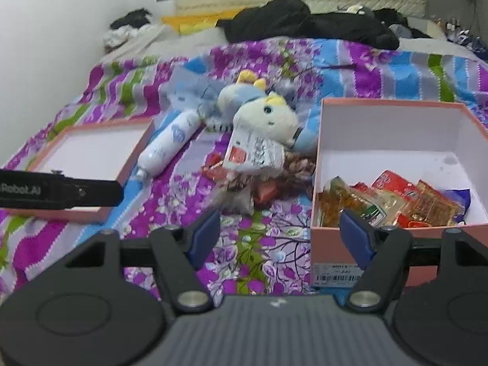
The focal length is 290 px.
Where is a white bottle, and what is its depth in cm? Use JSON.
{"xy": [169, 145], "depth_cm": 59.4}
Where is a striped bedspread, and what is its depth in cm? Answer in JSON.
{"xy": [260, 256], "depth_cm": 37.4}
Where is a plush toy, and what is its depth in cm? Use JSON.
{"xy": [267, 113], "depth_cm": 55.7}
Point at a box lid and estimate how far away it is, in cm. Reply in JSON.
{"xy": [89, 153], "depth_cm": 64.4}
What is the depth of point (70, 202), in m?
0.138
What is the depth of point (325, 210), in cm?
43.2
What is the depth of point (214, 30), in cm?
121.0
